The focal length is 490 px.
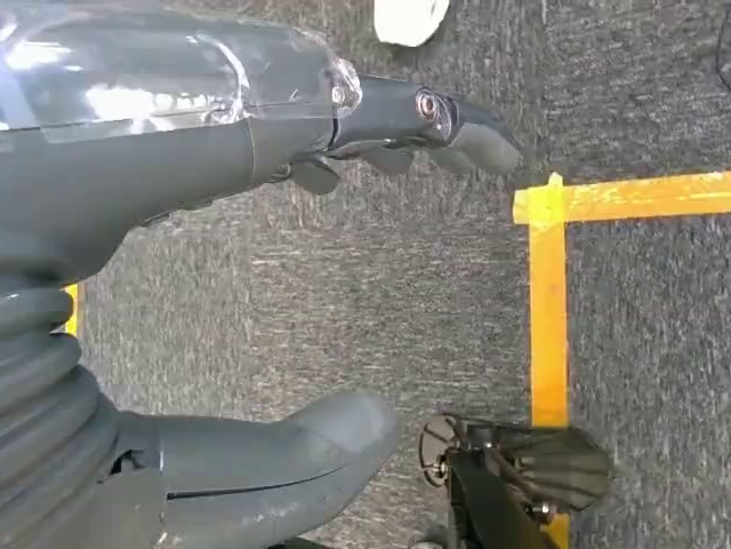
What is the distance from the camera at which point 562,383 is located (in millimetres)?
556

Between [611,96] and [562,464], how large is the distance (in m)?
0.431

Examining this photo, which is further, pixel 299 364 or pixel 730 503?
pixel 299 364

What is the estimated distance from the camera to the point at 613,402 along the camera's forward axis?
52.7cm

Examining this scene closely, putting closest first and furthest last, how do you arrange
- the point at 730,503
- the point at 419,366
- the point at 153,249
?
the point at 730,503 → the point at 419,366 → the point at 153,249

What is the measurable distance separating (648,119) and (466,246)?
0.258m

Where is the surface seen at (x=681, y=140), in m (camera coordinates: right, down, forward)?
(0.353, -0.150, 0.512)

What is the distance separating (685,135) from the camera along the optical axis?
20.06 inches

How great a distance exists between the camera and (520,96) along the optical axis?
0.605 m

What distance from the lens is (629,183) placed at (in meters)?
0.534

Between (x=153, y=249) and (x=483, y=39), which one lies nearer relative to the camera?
(x=483, y=39)

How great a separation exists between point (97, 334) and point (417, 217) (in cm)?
67.9

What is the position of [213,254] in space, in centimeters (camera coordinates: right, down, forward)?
(-25.2, -3.3, 84.6)

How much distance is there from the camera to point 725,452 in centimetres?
47.2

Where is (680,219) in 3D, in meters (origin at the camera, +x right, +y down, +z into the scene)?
(0.348, -0.062, 0.508)

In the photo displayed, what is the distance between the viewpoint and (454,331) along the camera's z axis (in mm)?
626

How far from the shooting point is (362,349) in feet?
2.269

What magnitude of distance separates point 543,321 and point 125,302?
0.753 metres

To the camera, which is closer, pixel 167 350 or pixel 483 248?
pixel 483 248

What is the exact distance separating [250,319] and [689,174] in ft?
2.087

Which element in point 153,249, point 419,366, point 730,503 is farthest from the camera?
point 153,249

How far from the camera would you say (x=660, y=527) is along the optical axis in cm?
49.6

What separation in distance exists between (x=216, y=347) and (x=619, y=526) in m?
0.632
